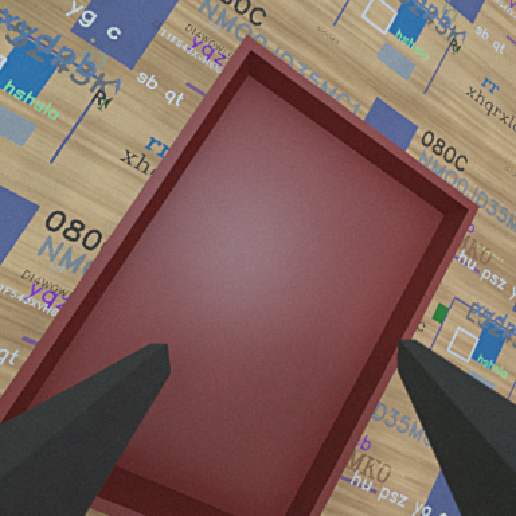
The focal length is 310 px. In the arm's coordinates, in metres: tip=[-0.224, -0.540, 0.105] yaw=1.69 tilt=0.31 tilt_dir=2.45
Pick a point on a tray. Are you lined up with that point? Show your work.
Tray: at (254, 297)
Spot straight below the gripper: (264, 322)
Offset right in the image ~ -0.006 m
Offset up in the image ~ 0.018 m
Image right, in the arm's axes = (cos(yaw), sin(yaw)) = (cos(1.69), sin(1.69)) = (-0.119, 0.993)
Image up, in the arm's axes = (-sin(yaw), cos(yaw)) = (-0.993, -0.119)
Move = offset right * image right + offset up * image up = -0.006 * (-0.119, 0.993) + 0.018 * (-0.993, -0.119) = (-0.017, -0.008) m
Target = tip + move = (-0.224, -0.540) + (-0.017, -0.008) = (-0.241, -0.548) m
Length of the move = sqrt((-0.017)**2 + (-0.008)**2) = 0.019 m
Lined up (within 0.02 m)? 0.019 < 0.02, so yes
